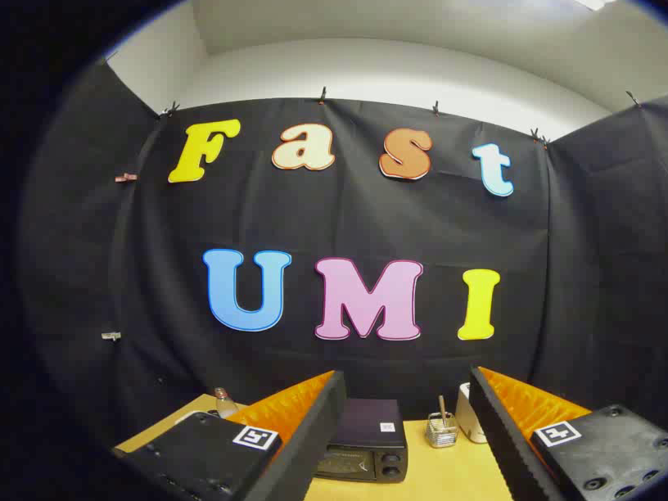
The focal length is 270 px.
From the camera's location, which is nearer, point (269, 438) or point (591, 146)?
point (269, 438)

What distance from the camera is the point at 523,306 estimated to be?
84.9 centimetres

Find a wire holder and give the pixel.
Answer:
(441,431)

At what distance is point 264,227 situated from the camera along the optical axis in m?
0.95

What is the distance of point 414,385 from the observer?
31.69 inches

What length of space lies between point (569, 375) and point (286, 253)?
4.165 ft

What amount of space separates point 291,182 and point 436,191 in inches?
22.12

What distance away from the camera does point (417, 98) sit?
1.15m

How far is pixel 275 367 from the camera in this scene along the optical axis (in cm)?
85.1

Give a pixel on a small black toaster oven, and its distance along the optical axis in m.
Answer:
(363,440), 0.417 m

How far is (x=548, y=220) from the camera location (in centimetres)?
93.6

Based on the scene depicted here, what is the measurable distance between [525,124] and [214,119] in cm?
169.6

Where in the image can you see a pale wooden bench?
(444, 478)

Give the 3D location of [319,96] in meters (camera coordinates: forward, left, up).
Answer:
(1.181, 0.139, 0.902)

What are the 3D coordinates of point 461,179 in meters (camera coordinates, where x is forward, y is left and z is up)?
(0.977, -0.504, 0.344)

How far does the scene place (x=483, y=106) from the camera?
3.756 ft

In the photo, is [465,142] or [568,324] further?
[465,142]

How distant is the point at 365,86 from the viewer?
3.879 ft

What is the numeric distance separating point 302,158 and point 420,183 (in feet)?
1.57
